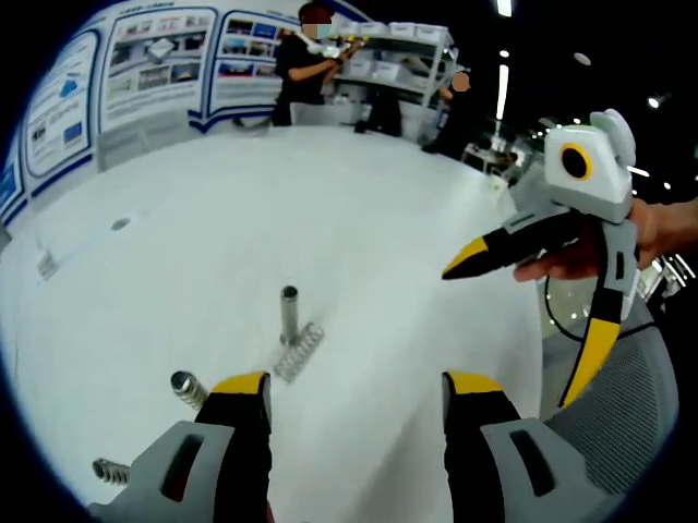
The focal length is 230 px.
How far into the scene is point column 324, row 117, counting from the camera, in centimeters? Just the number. 123.6
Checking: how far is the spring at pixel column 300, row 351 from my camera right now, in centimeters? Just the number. 16.9
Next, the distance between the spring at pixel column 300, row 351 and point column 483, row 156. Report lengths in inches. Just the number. 217.6
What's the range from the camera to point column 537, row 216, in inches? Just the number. 5.7
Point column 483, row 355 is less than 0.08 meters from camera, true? No
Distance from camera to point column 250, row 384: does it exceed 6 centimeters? Yes
